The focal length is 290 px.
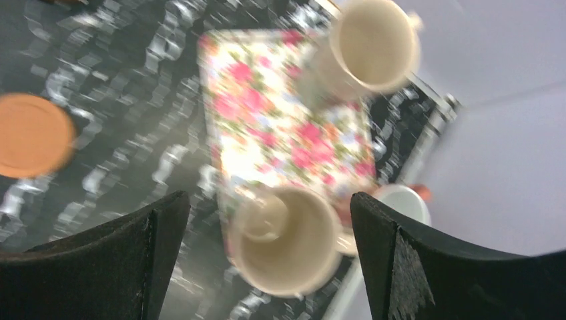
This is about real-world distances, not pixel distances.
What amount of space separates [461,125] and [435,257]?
47.6 cm

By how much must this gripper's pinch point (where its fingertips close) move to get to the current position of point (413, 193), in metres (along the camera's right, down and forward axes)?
(0.152, 0.016, 0.171)

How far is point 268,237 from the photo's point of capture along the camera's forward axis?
0.37 m

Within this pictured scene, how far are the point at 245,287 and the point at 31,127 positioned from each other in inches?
11.99

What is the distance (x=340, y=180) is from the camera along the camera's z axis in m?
0.41

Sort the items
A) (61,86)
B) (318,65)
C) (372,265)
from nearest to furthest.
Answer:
(372,265)
(318,65)
(61,86)

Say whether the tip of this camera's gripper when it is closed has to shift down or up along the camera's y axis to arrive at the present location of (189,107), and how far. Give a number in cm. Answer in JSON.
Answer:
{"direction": "up", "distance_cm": 8.7}

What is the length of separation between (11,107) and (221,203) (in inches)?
9.65

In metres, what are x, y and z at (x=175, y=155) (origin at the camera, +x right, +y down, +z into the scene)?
(-0.132, -0.009, 0.352)

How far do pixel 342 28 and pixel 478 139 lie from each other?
281mm

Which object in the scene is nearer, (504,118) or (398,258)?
(398,258)

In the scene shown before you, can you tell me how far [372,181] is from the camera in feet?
1.37

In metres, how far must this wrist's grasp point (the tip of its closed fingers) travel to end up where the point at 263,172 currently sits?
0.23

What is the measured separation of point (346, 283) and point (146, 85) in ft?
1.22

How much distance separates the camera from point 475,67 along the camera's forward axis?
401 mm

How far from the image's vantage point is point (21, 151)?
304mm

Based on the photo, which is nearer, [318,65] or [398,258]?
[398,258]

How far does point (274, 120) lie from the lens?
1.258 feet

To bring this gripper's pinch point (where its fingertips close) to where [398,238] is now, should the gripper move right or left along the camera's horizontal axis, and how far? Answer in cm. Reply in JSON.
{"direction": "right", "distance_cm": 4.4}

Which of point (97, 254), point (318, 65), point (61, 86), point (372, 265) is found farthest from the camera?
point (61, 86)

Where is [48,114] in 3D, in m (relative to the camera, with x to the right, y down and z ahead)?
(-0.256, -0.053, 0.311)

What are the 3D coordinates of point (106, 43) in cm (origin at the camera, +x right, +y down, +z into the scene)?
(-20.7, -14.0, 33.4)

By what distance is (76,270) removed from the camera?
6.7 centimetres

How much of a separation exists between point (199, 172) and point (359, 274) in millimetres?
269

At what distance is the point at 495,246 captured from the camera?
313mm

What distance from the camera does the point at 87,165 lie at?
1.067 feet

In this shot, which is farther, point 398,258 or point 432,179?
point 432,179
